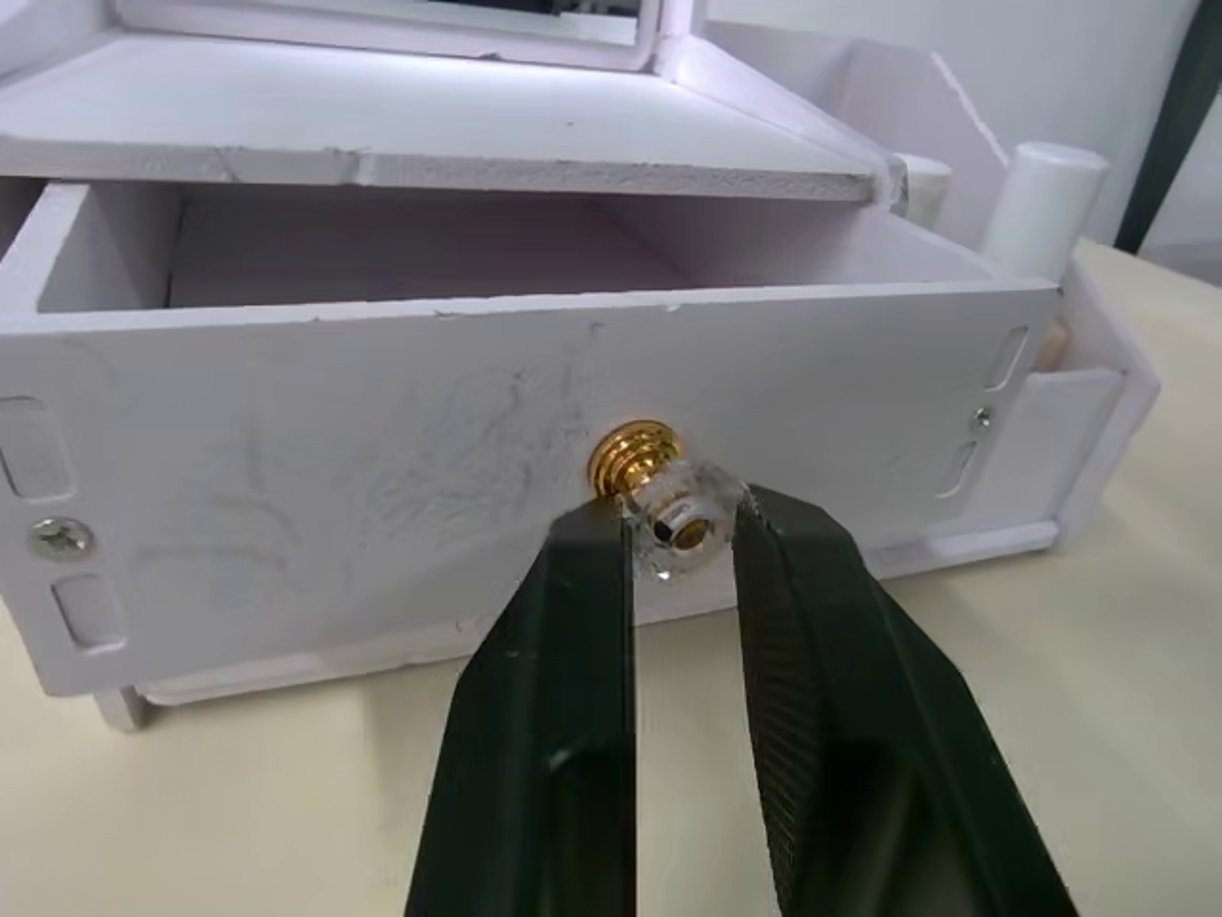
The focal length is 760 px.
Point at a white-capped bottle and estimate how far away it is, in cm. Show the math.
Location: (1041, 193)
Edge pixels: (1002, 193), (1082, 223)
Apparent span = √((1082 - 1002)² + (223 - 193)²) = 85 px
Real span ≈ 2.3 cm
Distance from the camera = focal length · real span / apparent span = 760 · 2.3 / 85 = 20.6 cm
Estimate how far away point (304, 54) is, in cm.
20.8
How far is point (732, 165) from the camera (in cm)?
14.4
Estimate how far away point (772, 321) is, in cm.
9.5
